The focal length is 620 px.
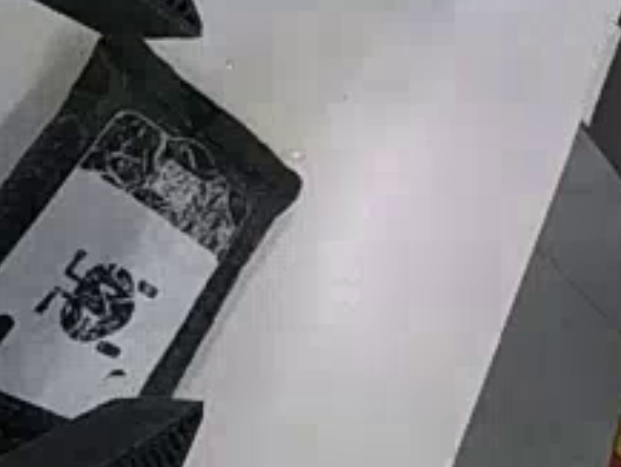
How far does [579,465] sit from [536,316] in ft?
1.433

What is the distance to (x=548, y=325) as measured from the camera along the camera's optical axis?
1526 mm

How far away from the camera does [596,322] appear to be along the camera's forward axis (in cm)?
164.0

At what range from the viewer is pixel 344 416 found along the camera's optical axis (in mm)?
281

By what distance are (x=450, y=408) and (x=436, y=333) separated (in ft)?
0.134

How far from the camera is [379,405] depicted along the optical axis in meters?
0.291

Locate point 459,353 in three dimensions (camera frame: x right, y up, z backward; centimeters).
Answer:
(7.8, -6.3, -31.9)

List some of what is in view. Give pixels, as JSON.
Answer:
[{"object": "packet", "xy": [84, 273]}]

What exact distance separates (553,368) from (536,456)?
22.2cm

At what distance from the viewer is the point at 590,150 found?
1672 millimetres

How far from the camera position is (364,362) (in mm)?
287

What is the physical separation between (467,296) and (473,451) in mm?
1163

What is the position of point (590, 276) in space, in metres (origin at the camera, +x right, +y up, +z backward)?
(0.782, -0.123, -1.637)

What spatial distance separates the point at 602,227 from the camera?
1.684 m

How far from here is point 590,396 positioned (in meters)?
1.604
